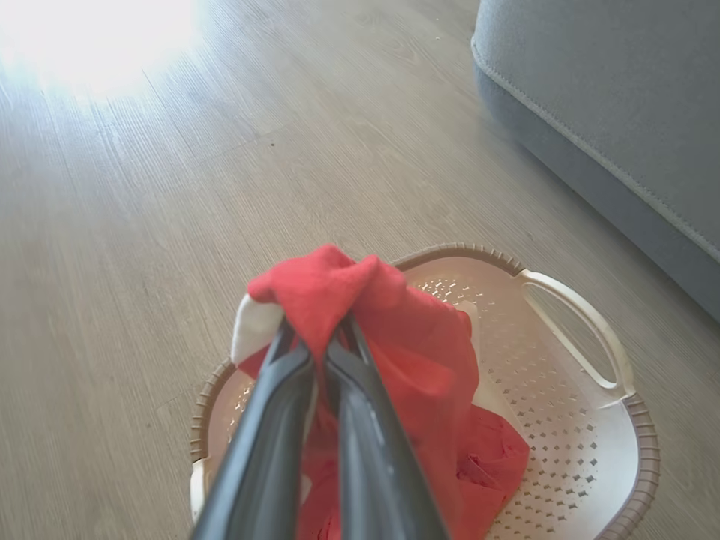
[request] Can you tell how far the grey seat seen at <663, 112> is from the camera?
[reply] Approximately 34.2 centimeters.
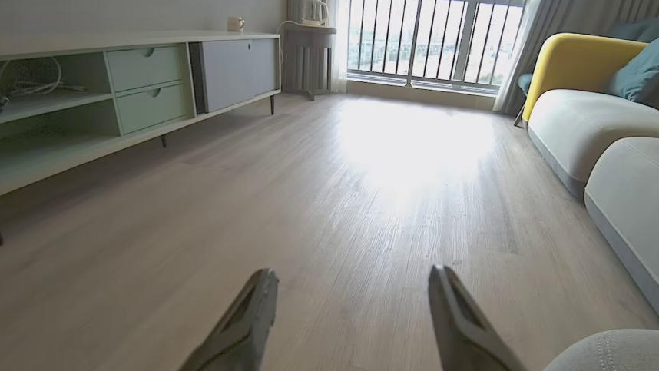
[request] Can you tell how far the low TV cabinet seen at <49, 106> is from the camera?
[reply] Approximately 119.4 centimeters.
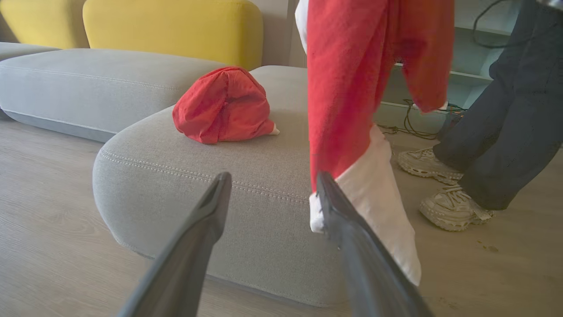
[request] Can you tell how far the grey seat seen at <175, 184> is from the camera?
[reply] Approximately 35.4 centimeters.
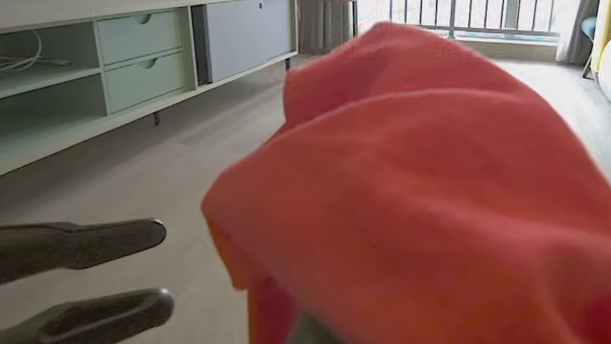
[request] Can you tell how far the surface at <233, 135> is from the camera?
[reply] Approximately 202.7 centimeters.
